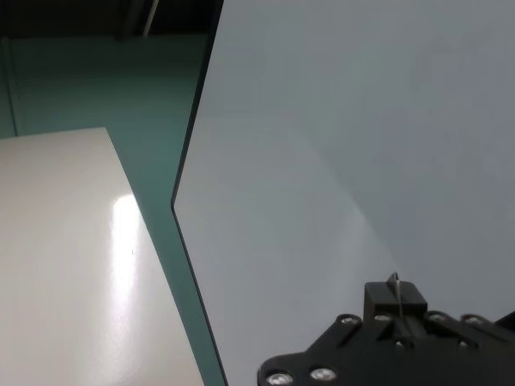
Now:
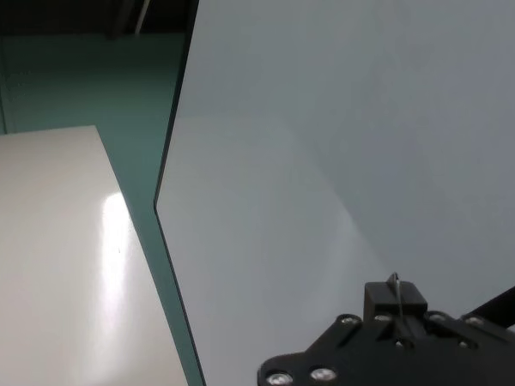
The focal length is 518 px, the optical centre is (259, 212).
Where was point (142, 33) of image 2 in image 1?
[151, 34]
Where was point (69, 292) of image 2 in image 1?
[83, 294]
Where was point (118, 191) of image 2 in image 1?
[130, 193]
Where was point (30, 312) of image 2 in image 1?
[45, 315]
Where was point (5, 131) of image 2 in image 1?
[15, 134]
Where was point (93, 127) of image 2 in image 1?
[104, 129]
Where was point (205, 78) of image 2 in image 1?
[229, 75]
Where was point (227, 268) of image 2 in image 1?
[252, 267]
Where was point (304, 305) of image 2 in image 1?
[339, 304]
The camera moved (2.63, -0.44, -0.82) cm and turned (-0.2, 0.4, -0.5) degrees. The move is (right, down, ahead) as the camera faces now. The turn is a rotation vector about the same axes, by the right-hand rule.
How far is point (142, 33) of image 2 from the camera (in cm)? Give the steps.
Same point in image 1: (151, 34)
Lens distortion: small
With the camera's turn undone = (151, 34) rotated by (0.2, -0.4, 0.5) degrees = (149, 31)
Shift in x = 149 - 142 = 7 px, too small to triangulate
Estimated depth: about 223.9 cm
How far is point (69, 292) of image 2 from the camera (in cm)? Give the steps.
Same point in image 1: (83, 294)
Lens distortion: small
With the camera's turn undone = (83, 294) rotated by (0.2, -0.4, 0.5) degrees = (78, 291)
Shift in x = 78 - 69 = 9 px, too small to triangulate
Estimated depth: about 132.8 cm
